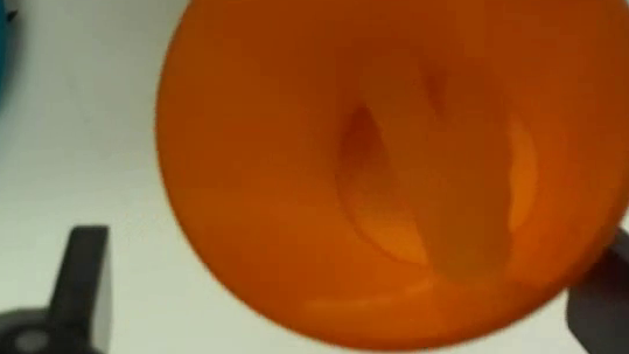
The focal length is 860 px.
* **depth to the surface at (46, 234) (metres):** 0.23
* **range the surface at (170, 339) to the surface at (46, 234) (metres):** 0.05
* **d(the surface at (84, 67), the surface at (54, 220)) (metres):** 0.04
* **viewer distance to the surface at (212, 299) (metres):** 0.24
